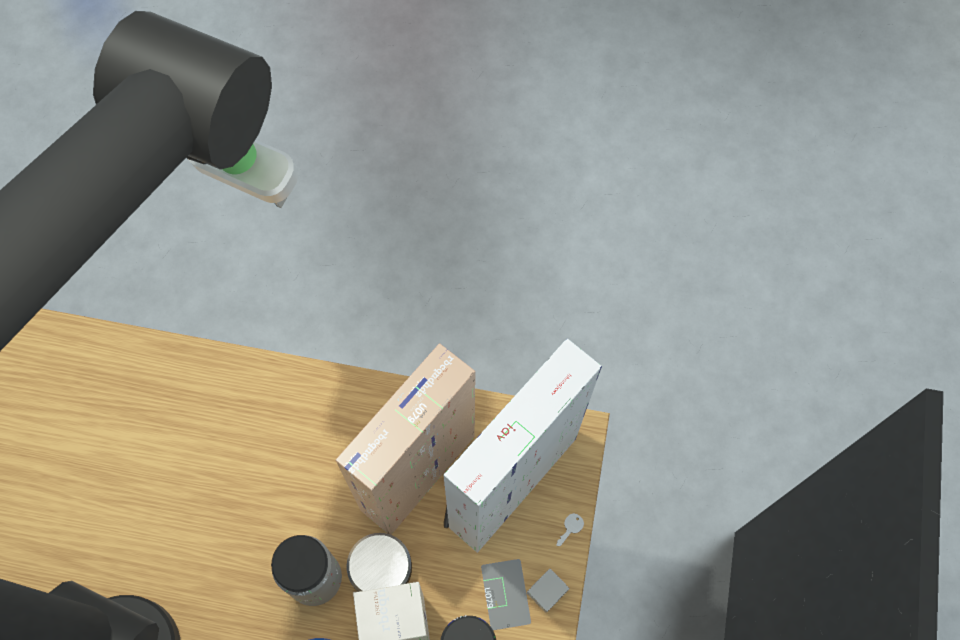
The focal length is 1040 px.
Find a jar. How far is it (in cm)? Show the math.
Pixel: (306, 570)
Opposite edges: (285, 591), (327, 549)
Span in pixels = √((327 - 285)² + (591 - 549)²) = 59 px
True span ≈ 6.9 cm
Distance from the camera = focal length · true span / span in pixels = 1040 · 6.9 / 59 = 121.6 cm
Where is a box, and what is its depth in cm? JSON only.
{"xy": [519, 445], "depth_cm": 113.2}
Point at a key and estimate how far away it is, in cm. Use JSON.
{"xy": [571, 527], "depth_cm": 141.3}
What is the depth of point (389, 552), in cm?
136.8
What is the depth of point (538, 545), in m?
1.407
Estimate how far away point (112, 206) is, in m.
0.820
